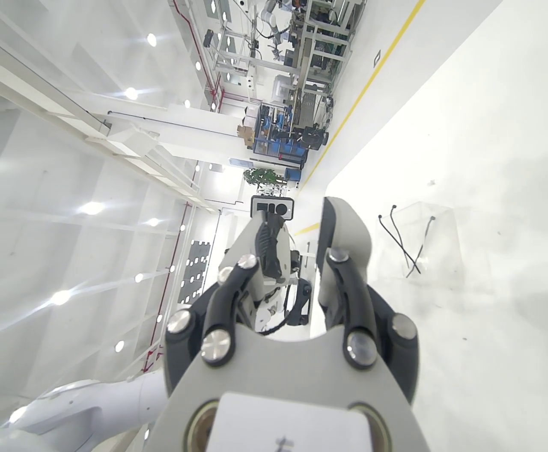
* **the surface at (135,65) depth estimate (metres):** 4.2
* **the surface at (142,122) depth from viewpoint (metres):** 4.5
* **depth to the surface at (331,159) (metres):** 3.2
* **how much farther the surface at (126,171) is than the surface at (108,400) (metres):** 4.4
